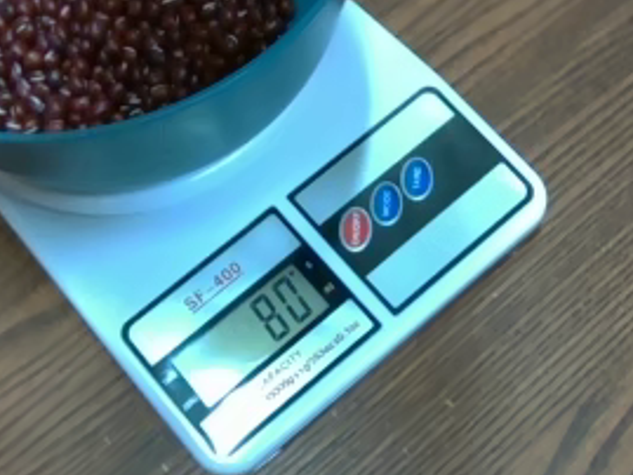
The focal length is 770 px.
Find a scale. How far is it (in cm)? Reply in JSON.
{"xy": [250, 276], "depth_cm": 25.7}
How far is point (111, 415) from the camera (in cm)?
26.5
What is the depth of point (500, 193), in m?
0.264
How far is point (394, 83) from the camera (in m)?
0.276
